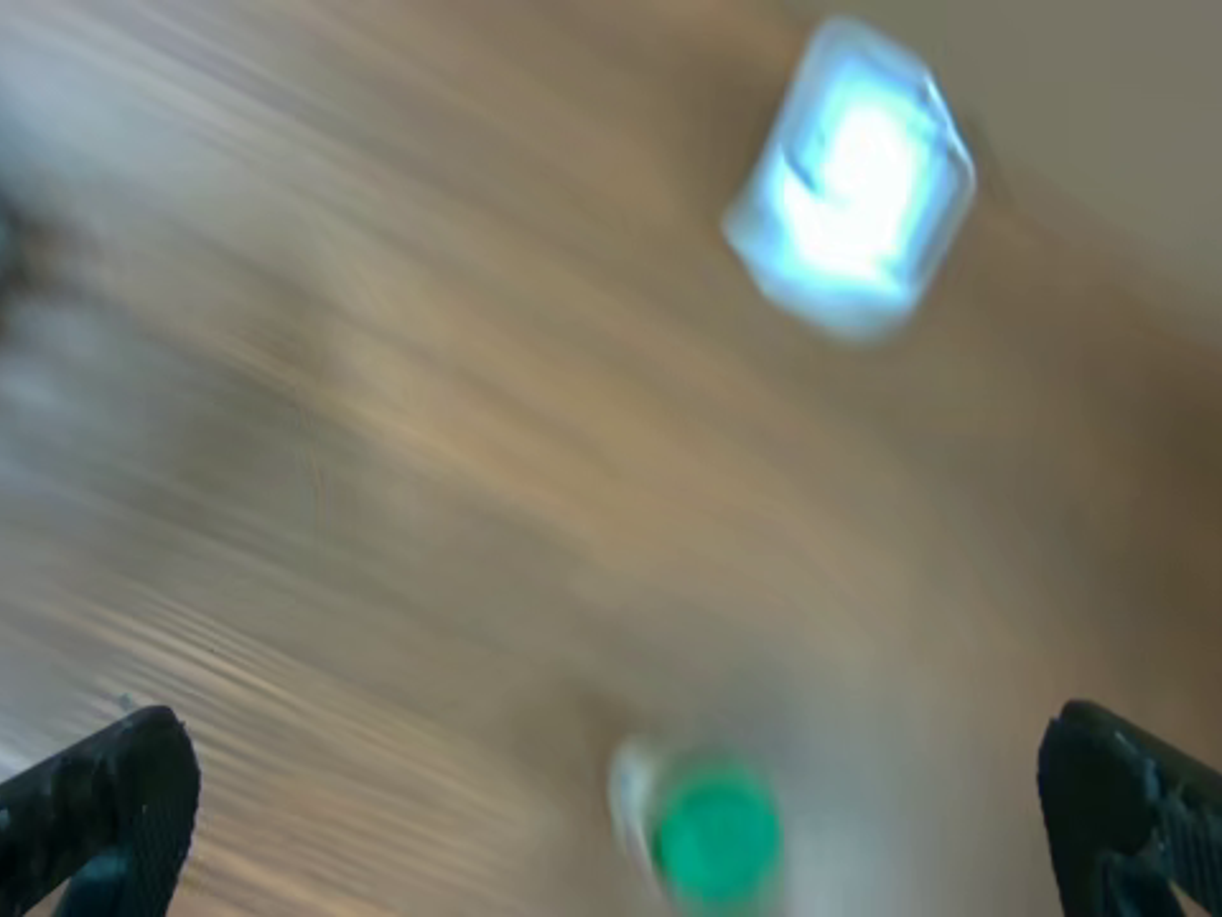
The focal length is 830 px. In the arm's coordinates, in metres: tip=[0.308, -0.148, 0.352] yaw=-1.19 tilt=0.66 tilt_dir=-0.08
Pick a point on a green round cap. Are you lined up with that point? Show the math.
Green round cap: pixel (714, 841)
Where the gripper would land if it went straight down: (395, 600)
Offset right in the picture: about 0.149 m
Offset up in the picture: about -0.112 m
Picture right, in the arm's axes = (cos(yaw), sin(yaw)) = (cos(-1.19), sin(-1.19)) = (0.372, -0.928)
Picture up, in the arm's axes = (-sin(yaw), cos(yaw)) = (0.928, 0.372)
Move = offset right * picture right + offset up * picture up = 0.149 * (0.372, -0.928) + (-0.112) * (0.928, 0.372) = (-0.049, -0.180) m
Goal = tip + move = (0.308, -0.148) + (-0.049, -0.180) = (0.259, -0.328) m
Length of the move = sqrt((-0.049)^2 + (-0.180)^2) = 0.187 m
Lined up (within 0.02 m)? 0.187 >= 0.02, so no
